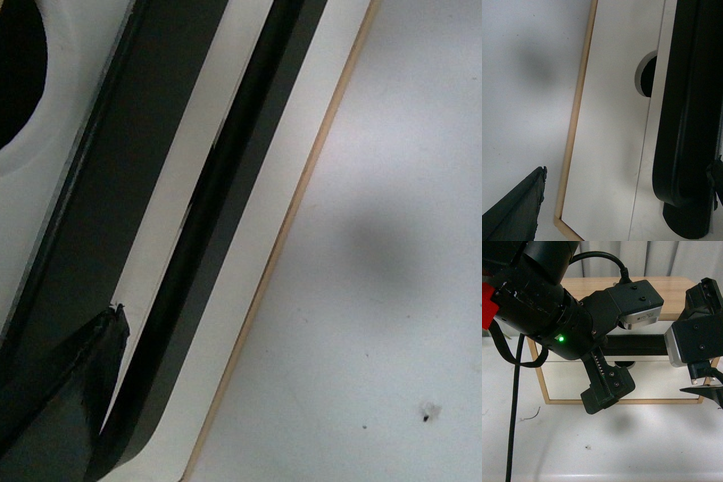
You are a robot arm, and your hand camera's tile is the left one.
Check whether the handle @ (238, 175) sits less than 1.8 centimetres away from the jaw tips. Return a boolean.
False

